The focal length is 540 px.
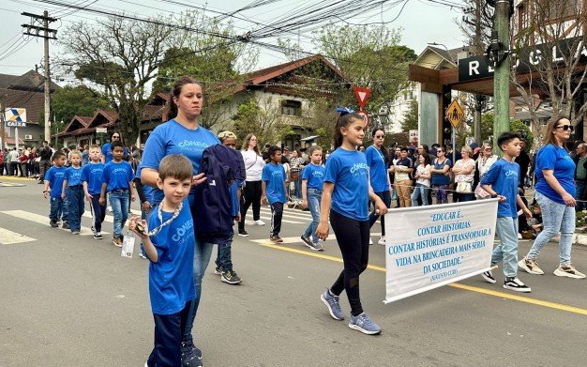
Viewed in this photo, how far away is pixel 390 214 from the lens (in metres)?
4.97

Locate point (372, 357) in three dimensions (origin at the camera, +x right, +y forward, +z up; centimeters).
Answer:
(60, 405, -131)

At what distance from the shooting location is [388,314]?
5162mm

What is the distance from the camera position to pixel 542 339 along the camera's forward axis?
4.55 metres

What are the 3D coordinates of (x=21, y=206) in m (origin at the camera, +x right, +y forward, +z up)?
(-7.57, 14.47, -0.62)

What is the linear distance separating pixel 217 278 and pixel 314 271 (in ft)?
4.29

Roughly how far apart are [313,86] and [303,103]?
446 centimetres

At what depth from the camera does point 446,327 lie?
4826 mm

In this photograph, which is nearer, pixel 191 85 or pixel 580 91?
pixel 191 85

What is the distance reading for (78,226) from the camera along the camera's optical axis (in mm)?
10099

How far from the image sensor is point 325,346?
4245 mm

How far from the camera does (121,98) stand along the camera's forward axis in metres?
42.7

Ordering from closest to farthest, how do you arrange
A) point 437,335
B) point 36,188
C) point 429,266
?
point 437,335 < point 429,266 < point 36,188

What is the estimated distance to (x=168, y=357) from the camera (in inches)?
123

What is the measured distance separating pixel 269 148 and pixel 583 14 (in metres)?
9.36

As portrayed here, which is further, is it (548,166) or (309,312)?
(548,166)

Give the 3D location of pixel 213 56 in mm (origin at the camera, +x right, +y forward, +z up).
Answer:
(-5689, 37844, 8955)

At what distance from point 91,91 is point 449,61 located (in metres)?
29.1

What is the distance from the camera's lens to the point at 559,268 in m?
7.06

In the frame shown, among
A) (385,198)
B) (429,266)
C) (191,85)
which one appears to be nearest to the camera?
(191,85)

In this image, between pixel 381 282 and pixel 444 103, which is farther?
pixel 444 103

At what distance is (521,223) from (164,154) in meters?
9.10

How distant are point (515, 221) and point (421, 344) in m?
2.67
